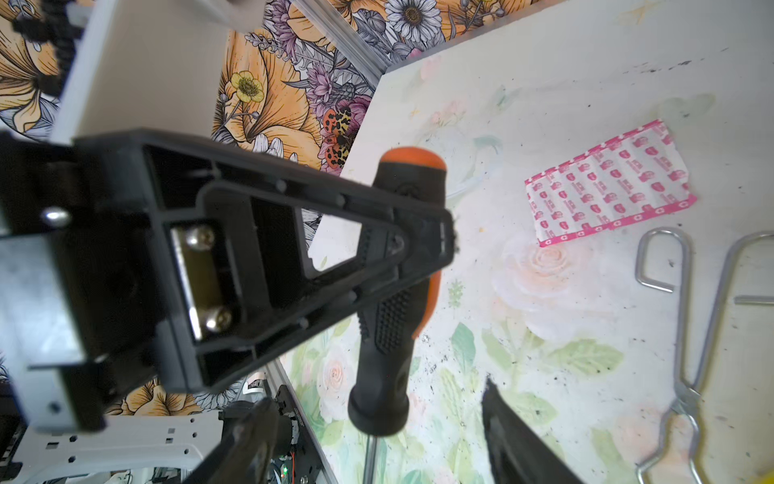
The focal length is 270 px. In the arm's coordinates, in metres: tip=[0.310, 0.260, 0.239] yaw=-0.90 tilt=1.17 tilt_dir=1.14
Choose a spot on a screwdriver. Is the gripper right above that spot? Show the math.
Screwdriver: at (412, 170)
Spot straight below the gripper: (386, 410)
Gap right in the image ≈ 0.043 m
Gap up in the image ≈ 0.057 m
Image right, in the arm's axes = (cos(yaw), sin(yaw)) = (cos(-0.90), sin(-0.90)) = (0.622, -0.783)
Image up, in the arm's axes = (-sin(yaw), cos(yaw)) = (0.783, 0.622)
Move = gap right × image right + gap up × image up = 0.043 × (0.622, -0.783) + 0.057 × (0.783, 0.622) = (0.071, 0.002) m
Target = tip + move = (0.310, 0.260) + (0.071, 0.002) = (0.381, 0.262) m
Distance to move = √(0.071² + 0.002²) = 0.071 m
Lined up (within 0.02 m)? 0.071 ≥ 0.02, so no
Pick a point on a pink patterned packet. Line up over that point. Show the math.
Pink patterned packet: at (619, 185)
Spot straight below the gripper: (386, 410)
Gap right in the image ≈ 0.095 m
Gap up in the image ≈ 0.171 m
Image right, in the arm's axes = (cos(yaw), sin(yaw)) = (cos(-0.90), sin(-0.90)) = (0.622, -0.783)
Image up, in the arm's axes = (-sin(yaw), cos(yaw)) = (0.783, 0.622)
Move = gap right × image right + gap up × image up = 0.095 × (0.622, -0.783) + 0.171 × (0.783, 0.622) = (0.193, 0.032) m
Target = tip + move = (0.310, 0.260) + (0.193, 0.032) = (0.503, 0.292) m
Distance to move = √(0.193² + 0.032²) = 0.196 m
Already lined up (within 0.02 m)? 0.196 ≥ 0.02, so no
